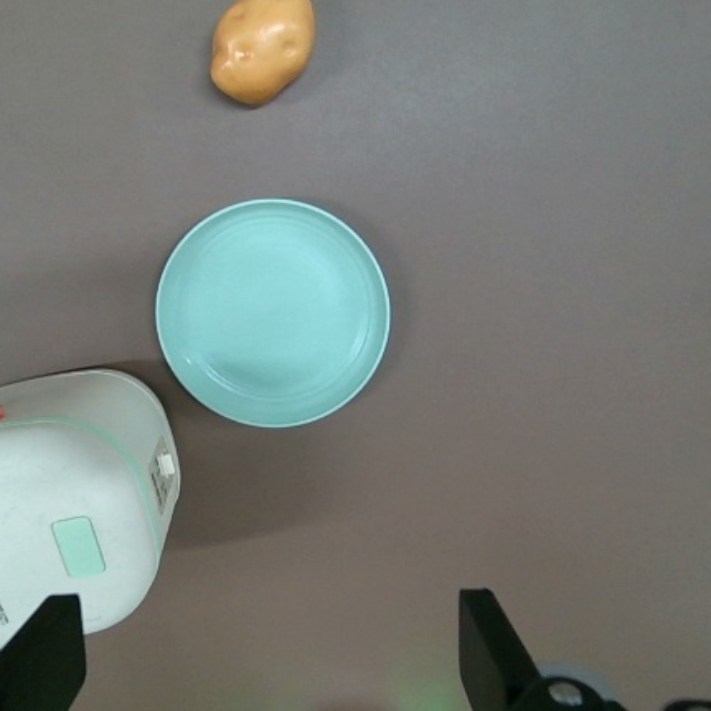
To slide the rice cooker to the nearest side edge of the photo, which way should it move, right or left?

left

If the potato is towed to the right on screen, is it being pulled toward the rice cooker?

no

